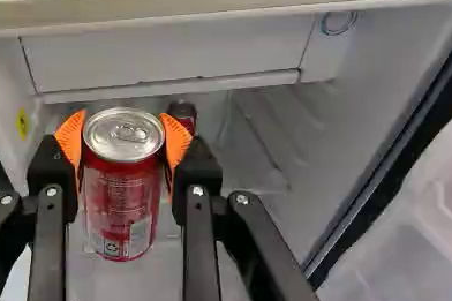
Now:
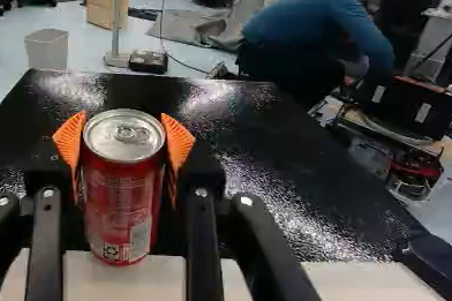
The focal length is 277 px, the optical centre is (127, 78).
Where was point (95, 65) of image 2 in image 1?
hidden
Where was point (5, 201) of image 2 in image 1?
on the gripper
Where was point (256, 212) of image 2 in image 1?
on the gripper
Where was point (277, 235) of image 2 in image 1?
on the gripper
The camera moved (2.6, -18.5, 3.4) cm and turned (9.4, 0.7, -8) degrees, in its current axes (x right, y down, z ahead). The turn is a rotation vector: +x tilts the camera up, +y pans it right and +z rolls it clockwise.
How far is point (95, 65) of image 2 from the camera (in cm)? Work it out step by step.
Same point in image 1: hidden, so can't triangulate
Depth by eye ≈ 260.4 cm
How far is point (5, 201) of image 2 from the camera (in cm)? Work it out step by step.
Same point in image 1: it moves with the camera, so can't triangulate
Depth by eye ≈ 12.4 cm
